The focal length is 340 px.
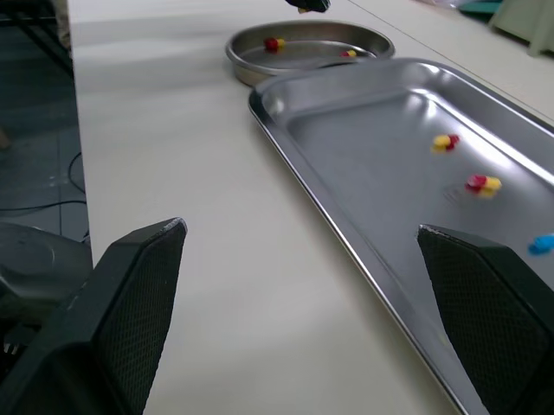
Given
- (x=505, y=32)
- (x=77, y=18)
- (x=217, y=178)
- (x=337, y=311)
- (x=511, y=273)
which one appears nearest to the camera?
(x=511, y=273)

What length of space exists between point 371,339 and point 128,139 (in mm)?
221

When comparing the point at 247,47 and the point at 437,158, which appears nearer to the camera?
the point at 437,158

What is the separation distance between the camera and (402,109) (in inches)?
12.18

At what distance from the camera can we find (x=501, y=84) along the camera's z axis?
36.4 cm

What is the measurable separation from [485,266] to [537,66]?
46.4 centimetres

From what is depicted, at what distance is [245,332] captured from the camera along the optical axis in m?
0.163

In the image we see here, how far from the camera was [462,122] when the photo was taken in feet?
0.990

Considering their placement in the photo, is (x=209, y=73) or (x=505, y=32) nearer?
(x=209, y=73)

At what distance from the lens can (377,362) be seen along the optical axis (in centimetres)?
15.6

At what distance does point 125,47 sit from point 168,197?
0.250m

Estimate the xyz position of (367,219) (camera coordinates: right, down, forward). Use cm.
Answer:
(5.7, 0.7, 21.6)

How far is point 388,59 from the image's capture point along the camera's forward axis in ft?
1.057

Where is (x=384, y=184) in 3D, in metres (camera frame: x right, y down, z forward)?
(0.075, -0.017, 0.239)

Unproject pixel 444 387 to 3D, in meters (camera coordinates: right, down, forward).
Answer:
(0.063, 0.069, 0.128)

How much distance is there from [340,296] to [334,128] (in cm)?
15.4

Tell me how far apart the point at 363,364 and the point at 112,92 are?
0.989 feet

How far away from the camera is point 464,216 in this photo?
0.223 m

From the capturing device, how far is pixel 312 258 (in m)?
0.193

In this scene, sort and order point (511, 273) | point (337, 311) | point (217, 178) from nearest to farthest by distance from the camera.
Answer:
1. point (511, 273)
2. point (337, 311)
3. point (217, 178)

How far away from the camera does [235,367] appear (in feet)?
0.495

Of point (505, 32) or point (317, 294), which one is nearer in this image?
point (317, 294)
